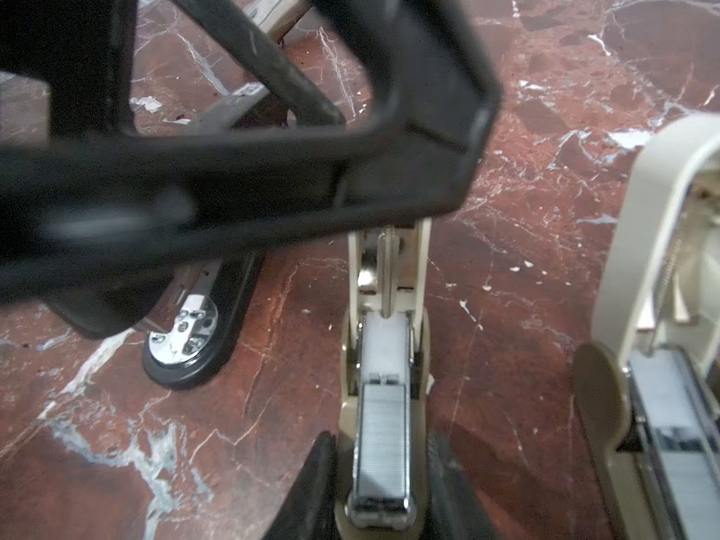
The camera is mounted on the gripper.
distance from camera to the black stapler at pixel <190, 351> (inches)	4.8
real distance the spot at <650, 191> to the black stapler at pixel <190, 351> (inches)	5.9
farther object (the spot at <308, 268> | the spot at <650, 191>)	spot at <308, 268>
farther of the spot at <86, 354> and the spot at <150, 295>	spot at <86, 354>
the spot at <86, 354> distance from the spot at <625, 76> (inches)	12.5
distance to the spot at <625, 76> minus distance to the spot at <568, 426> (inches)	3.1
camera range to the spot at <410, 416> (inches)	3.4
